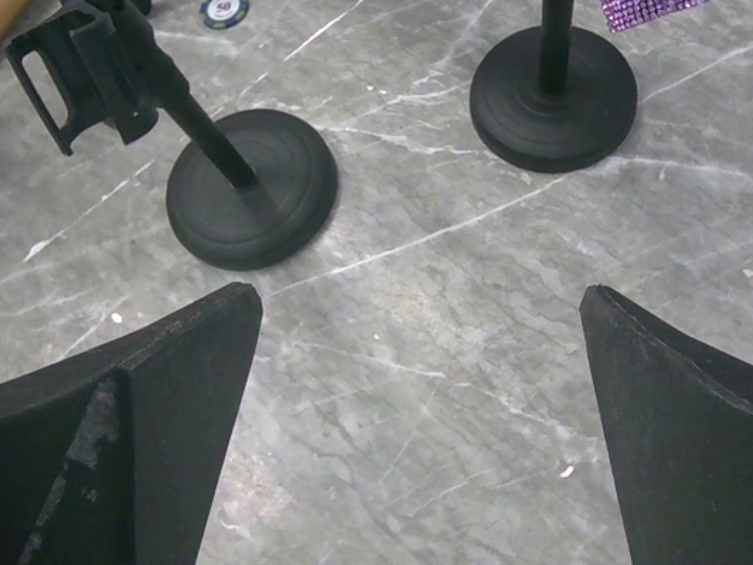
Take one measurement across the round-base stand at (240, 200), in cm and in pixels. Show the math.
Actual size ≈ 11.4 cm
Edges: (185, 248), (319, 133)
Apparent size = √((319 - 185)² + (248 - 133)²) = 177 px
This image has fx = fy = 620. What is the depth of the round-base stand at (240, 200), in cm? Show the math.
Distance = focal length × actual size / apparent size = 620 × 11.4 / 177 = 39.9 cm
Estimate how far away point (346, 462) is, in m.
0.338
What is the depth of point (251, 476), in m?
0.342
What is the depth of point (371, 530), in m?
0.323
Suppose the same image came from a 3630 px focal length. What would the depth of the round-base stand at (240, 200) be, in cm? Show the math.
Distance = focal length × actual size / apparent size = 3630 × 11.4 / 177 = 233.8 cm
